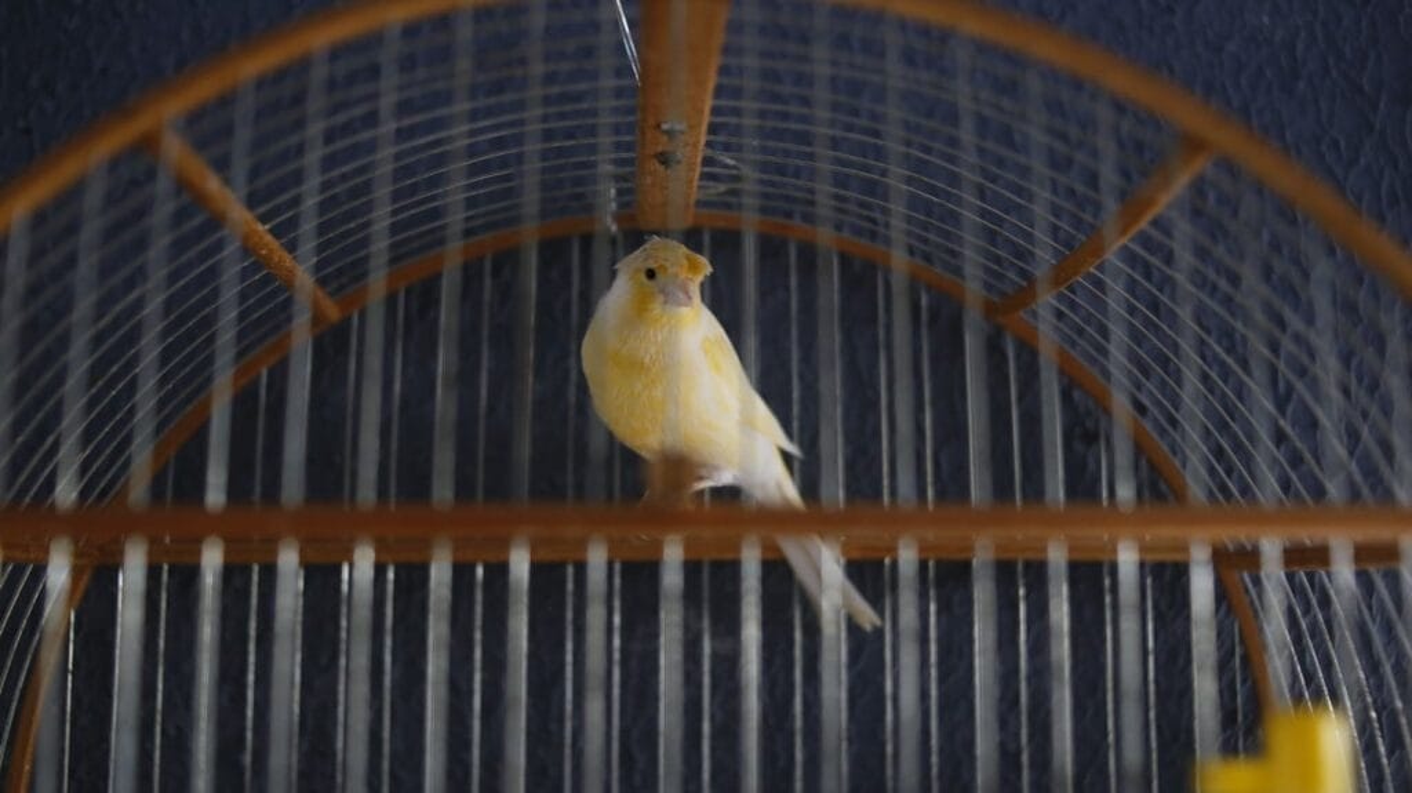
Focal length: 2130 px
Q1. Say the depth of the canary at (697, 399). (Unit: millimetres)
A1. 553 mm

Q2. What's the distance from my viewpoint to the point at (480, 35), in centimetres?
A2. 61.9 cm

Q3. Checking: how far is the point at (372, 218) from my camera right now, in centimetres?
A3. 60.9 cm

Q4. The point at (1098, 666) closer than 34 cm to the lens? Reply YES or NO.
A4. NO

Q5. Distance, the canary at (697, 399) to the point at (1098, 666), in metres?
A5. 0.160 m

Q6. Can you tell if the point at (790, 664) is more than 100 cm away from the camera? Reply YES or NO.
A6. NO

